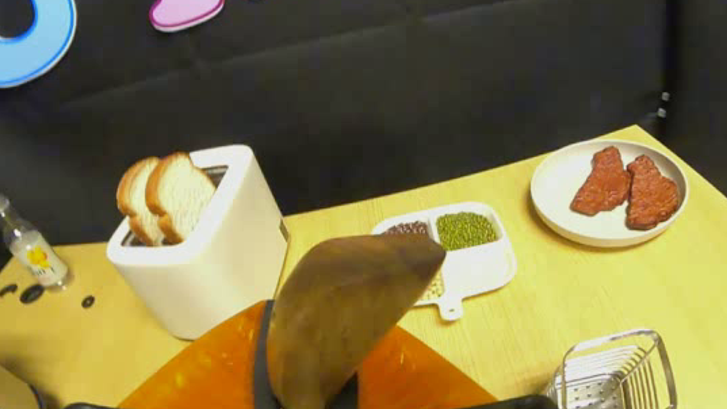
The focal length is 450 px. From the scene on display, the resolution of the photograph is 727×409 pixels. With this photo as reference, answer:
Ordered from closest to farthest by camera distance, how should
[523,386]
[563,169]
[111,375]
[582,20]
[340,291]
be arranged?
[340,291] → [523,386] → [111,375] → [563,169] → [582,20]

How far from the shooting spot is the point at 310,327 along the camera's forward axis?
0.093 metres

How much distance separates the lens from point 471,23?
0.595 meters

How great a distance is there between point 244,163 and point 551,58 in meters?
0.547

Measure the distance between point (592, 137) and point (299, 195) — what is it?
594 millimetres

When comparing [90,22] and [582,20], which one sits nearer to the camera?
[90,22]

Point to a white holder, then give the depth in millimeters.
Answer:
[210,257], 379 millimeters

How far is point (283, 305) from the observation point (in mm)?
98

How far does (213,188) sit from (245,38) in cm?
25.9

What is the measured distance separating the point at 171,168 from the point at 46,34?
0.364 metres

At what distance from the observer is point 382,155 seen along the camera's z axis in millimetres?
709

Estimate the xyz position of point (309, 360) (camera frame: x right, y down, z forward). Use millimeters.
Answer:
(-11, 41, 94)

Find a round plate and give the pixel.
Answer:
(558, 187)

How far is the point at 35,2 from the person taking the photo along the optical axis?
42.5 cm

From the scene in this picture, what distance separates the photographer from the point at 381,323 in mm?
96

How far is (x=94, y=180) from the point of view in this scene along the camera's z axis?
63.6cm

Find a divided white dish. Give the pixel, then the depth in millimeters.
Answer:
[456,264], 479 millimeters

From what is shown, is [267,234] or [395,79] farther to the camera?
[395,79]

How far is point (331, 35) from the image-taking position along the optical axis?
0.564 meters

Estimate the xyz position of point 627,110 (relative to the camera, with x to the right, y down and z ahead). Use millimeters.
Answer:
(569, -184, 780)
